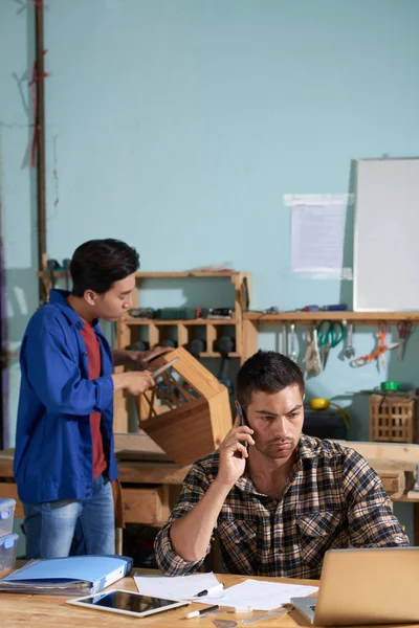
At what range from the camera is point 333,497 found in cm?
237

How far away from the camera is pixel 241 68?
496 centimetres

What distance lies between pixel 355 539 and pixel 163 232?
305 centimetres

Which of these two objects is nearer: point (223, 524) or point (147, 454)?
point (223, 524)

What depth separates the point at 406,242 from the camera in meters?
4.75

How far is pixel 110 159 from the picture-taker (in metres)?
5.16

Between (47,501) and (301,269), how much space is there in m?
2.36

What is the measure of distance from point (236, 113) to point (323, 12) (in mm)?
716

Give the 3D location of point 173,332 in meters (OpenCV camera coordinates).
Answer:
(-0.21, 0.10, 5.10)

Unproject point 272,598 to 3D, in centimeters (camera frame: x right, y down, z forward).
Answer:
(15, 67, 210)

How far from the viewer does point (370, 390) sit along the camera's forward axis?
4.80 meters

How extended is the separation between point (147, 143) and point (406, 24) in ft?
5.14

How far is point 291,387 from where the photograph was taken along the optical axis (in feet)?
7.99

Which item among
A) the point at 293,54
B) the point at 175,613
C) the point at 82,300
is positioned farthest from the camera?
the point at 293,54

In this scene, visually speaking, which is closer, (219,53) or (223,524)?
(223,524)

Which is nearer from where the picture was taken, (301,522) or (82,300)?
(301,522)

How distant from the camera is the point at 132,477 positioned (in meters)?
3.76

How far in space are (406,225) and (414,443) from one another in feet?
3.78

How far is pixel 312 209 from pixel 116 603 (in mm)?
3178

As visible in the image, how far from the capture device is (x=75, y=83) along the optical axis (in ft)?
17.0

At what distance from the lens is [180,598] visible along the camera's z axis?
2104 mm

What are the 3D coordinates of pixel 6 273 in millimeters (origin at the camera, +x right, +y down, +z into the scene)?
(-1203, -239, 5281)

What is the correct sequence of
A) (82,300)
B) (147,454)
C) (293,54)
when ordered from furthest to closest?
(293,54) > (147,454) > (82,300)
